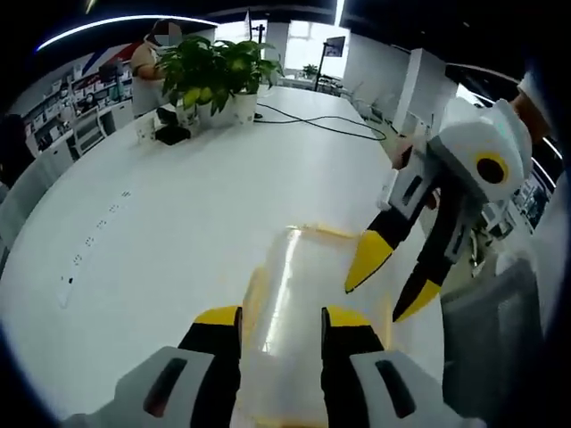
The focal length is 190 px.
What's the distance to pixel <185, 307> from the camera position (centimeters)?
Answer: I'd say 17.6 cm.
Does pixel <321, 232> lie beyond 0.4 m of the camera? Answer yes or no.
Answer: no
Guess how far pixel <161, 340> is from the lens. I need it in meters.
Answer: Roughly 0.143 m from the viewpoint.
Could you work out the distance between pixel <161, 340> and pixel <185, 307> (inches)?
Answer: Around 2.0 in, point to point.
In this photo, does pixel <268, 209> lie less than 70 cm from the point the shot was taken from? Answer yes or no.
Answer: yes
